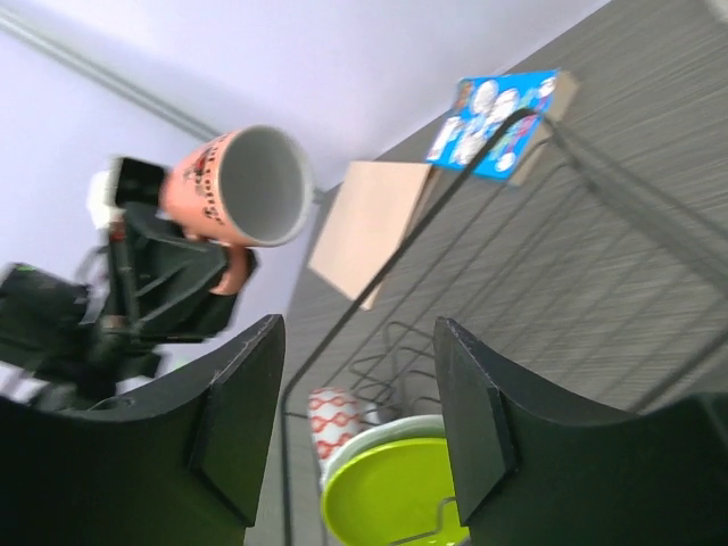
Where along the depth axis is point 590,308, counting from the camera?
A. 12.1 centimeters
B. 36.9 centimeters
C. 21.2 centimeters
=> B
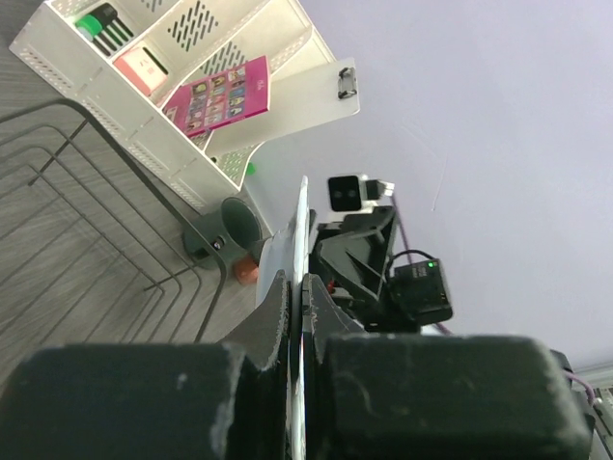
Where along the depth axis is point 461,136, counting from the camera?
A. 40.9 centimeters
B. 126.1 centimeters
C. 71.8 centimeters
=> C
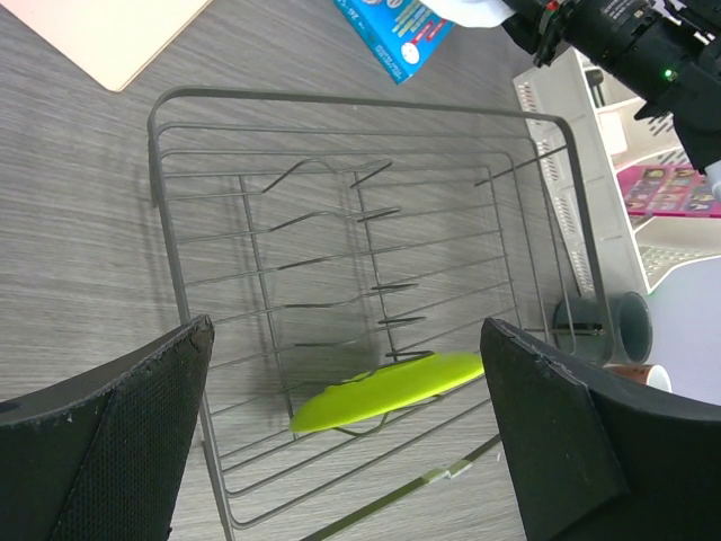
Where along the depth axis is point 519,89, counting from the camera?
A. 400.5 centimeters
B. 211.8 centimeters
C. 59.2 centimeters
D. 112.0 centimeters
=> C
